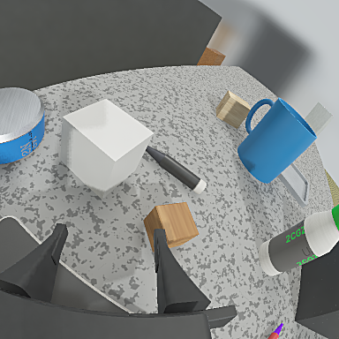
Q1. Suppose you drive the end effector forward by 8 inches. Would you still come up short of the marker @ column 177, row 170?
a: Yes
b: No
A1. b

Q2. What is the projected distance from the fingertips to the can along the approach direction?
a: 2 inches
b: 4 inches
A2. a

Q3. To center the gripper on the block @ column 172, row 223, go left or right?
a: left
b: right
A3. b

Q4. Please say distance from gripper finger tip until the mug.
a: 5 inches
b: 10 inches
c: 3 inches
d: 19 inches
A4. b

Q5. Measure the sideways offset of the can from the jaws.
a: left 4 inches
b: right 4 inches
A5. a

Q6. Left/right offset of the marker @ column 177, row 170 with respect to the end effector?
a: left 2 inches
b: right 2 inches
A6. b

